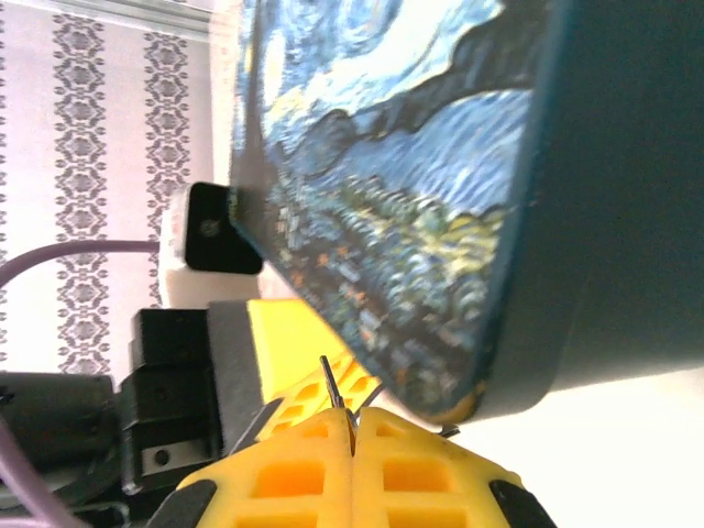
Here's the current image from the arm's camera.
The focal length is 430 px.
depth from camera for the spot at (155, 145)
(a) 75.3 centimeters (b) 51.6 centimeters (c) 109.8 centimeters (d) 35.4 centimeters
a
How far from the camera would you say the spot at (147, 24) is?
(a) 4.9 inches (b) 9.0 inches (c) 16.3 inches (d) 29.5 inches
d
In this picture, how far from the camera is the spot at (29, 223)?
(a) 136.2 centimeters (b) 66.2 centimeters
b
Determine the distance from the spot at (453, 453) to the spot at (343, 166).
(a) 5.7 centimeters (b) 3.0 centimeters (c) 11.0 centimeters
a
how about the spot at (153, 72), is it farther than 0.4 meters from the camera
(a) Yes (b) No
a
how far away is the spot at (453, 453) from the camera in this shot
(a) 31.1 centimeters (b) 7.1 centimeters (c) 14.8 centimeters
b
